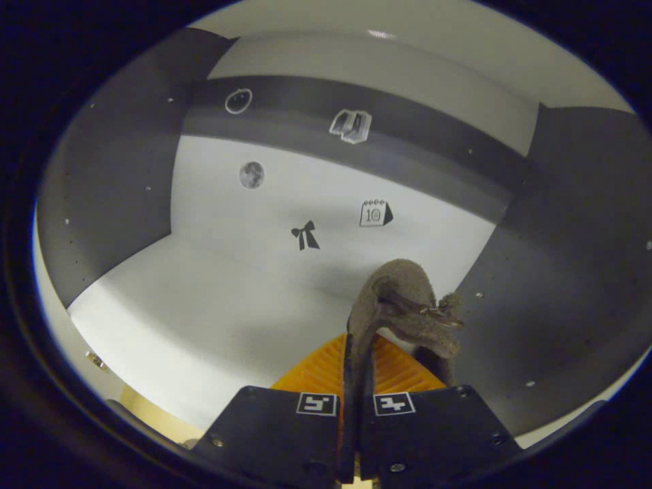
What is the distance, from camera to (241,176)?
0.877 feet

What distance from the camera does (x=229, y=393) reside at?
0.141 meters

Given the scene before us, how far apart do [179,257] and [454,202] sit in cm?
41.3

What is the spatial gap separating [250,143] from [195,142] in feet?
0.357

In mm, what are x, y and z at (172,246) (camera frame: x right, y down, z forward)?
(-278, 2, 316)

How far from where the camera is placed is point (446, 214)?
0.235 meters

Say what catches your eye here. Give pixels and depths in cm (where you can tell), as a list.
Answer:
- round moon-like sticker (251, 174): 26.4 cm
- ring sticker (238, 100)
- black bow sticker (305, 236): 28.5 cm
- open-book sticker (351, 125): 21.6 cm
- calendar-page sticker (375, 213): 25.5 cm

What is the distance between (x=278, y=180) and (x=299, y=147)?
5.4 centimetres

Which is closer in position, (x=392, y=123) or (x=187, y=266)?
(x=392, y=123)

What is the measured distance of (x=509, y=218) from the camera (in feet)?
0.647

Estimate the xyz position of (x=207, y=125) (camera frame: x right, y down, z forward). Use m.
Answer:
(-0.186, -0.200, 0.241)

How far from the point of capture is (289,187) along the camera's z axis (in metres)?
0.262

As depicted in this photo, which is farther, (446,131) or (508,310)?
(446,131)

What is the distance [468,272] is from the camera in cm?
25.9

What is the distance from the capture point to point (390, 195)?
0.242 metres

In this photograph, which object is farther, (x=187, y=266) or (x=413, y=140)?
(x=187, y=266)

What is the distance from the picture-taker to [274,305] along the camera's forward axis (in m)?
0.276

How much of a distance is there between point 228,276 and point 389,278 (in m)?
0.248
